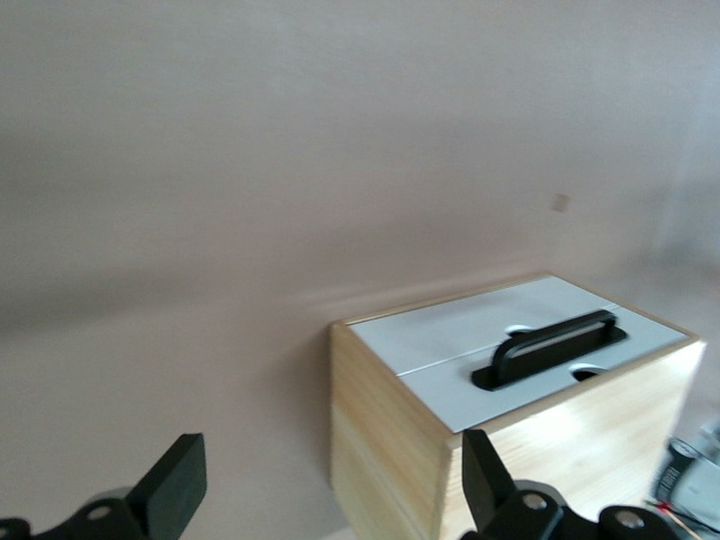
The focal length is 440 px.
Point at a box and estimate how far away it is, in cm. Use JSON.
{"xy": [588, 438], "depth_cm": 40.1}
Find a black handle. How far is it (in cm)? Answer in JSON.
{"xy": [525, 354], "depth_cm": 38.7}
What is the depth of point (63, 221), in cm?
32.4
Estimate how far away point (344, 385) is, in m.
0.470
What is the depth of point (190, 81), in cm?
33.1
